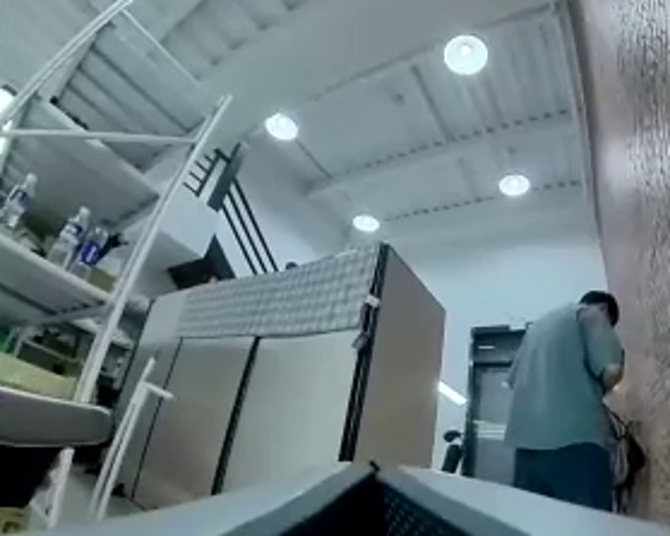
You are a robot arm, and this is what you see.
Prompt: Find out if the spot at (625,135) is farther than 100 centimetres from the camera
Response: Yes.

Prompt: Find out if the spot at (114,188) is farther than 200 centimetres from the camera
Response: No.

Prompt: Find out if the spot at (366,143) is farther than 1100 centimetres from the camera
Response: No.

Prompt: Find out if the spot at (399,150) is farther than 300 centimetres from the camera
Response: Yes.

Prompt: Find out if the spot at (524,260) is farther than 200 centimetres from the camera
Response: Yes.

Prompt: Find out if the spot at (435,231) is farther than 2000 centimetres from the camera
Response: No.

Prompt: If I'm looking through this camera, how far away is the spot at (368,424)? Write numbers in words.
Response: One hundred fifty centimetres.

